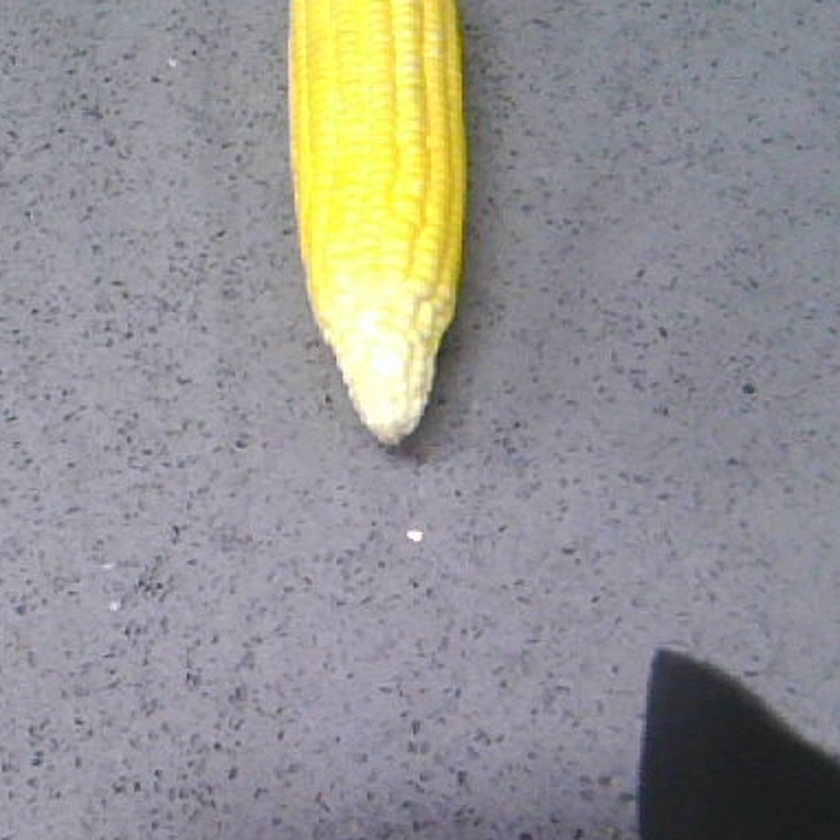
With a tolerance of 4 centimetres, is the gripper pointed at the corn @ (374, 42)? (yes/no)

no

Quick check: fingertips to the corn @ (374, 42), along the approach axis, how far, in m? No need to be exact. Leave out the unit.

0.22

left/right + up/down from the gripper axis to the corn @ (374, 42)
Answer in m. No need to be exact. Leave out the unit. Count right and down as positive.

[0.02, -0.08]

